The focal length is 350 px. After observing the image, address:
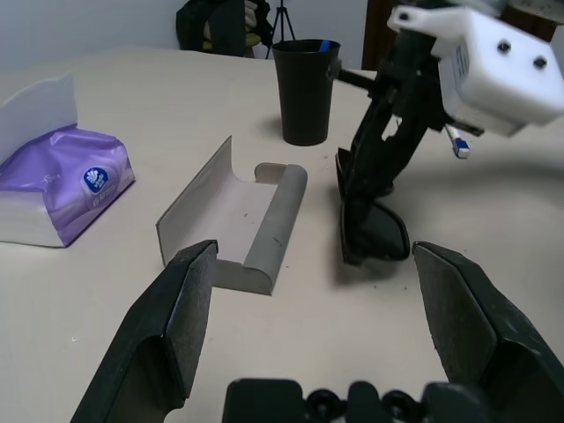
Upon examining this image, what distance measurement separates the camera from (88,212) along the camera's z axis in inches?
12.18

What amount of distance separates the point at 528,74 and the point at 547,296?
165 millimetres

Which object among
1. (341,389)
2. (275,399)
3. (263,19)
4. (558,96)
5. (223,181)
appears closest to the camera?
(275,399)

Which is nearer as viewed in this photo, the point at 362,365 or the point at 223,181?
the point at 362,365

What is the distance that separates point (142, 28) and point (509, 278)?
6.051 ft

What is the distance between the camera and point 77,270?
0.897 feet

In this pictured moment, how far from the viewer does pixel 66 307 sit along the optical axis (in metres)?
0.243

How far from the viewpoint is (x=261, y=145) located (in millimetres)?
449

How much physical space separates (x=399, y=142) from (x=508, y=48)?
85mm

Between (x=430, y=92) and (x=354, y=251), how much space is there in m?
0.108

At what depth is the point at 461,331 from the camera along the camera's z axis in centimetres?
8.6

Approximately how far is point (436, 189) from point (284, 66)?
0.211 metres

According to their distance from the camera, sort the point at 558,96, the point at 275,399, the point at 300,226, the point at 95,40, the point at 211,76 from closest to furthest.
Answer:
the point at 275,399, the point at 558,96, the point at 300,226, the point at 211,76, the point at 95,40

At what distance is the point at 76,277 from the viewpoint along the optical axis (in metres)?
0.267

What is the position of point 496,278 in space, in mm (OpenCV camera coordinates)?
(155, 50, 248)

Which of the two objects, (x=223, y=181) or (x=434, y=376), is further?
(x=223, y=181)

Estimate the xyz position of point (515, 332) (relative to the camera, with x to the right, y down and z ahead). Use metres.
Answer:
(0.050, 0.026, 0.072)

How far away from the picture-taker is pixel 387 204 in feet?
1.083

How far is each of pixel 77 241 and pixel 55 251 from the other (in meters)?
0.018

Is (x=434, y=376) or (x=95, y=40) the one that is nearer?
(x=434, y=376)

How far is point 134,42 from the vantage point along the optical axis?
5.310ft

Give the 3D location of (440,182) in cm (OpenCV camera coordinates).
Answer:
(16.4, -2.7, 35.7)

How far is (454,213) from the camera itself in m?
0.313
